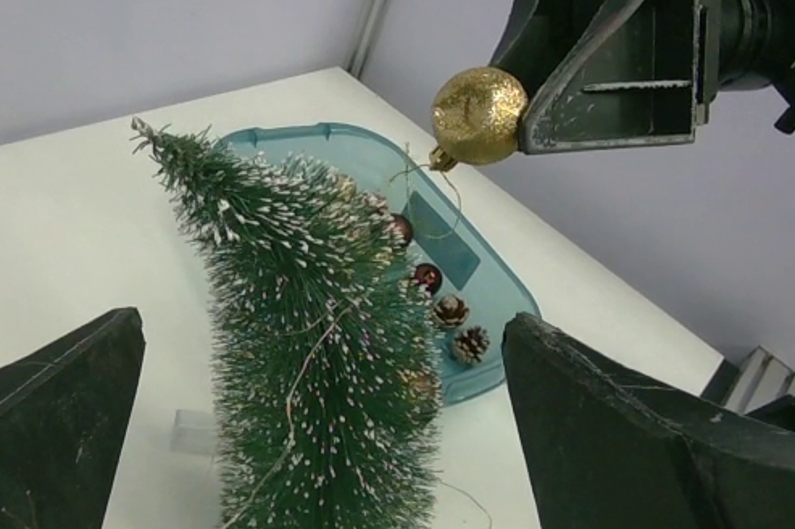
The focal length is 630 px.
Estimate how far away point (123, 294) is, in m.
0.598
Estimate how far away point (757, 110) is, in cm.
70.9
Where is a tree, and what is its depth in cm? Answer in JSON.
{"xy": [326, 383], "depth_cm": 22.1}
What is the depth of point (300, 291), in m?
0.191
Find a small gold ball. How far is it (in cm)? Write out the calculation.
Location: (479, 105)
Endpoints: (478, 68), (478, 163)
Span in the image = 163 − 68 = 95 px
True span ≈ 3.5 cm
Depth = focal length × true span / span in the image = 630 × 3.5 / 95 = 23.2 cm
